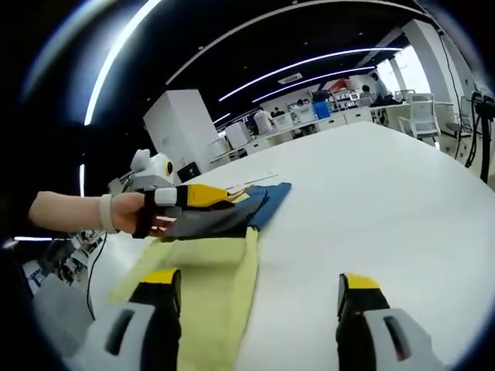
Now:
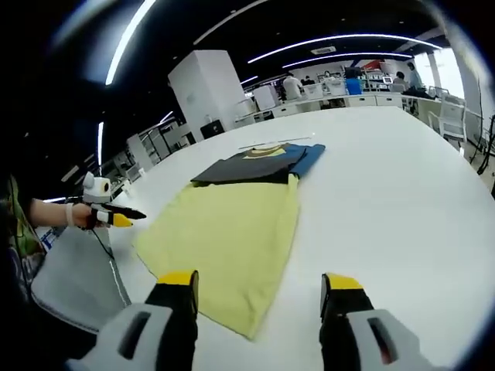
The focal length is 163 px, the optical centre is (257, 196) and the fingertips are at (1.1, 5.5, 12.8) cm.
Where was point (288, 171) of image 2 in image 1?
[247, 224]
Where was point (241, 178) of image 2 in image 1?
[203, 232]
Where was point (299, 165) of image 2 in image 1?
[259, 214]
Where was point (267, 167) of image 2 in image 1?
[228, 218]
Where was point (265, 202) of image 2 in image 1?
[225, 259]
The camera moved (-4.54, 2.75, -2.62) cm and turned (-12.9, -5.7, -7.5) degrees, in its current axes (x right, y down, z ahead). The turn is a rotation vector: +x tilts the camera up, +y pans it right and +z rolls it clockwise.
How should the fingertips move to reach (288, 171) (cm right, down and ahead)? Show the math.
Same point in image 1: (247, 224)
Lens distortion: small
Corrected for the turn = (247, 224) rotated by (12.9, 5.7, 7.5) degrees = (262, 187)
Parallax in x = 262 - 288 = -26 px
Pixels from centre = 262 - 257 = 5 px
Depth = (focal length × move right - pixels from centre × move ahead) / parallax = (163 × (-4.54) - 5 × (-2.62)) / (-26) = (-740.02 - (-13.1)) / (-26) = -726.92 / (-26) = 28.0 cm
Right of the camera ≈ 5.6 cm
Down from the camera ≈ -4.5 cm
Offset = (right, down, depth) - fingertips = (5.6, -4.5, 28.0) - (1.1, 5.5, 12.8) = (4.5, -10.0, 15.2) cm
Between the fingers? no
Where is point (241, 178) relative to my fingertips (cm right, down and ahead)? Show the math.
Same point in image 1: (203, 232)
Lens distortion: too large to triangulate
Estimated depth ≈ 33.8 cm
Right of the camera ≈ -3.2 cm
Down from the camera ≈ -3.9 cm
Offset = (right, down, depth) - fingertips = (-3.2, -3.9, 33.8) - (1.1, 5.5, 12.8) = (-4.3, -9.4, 21.0) cm
Between the fingers? no
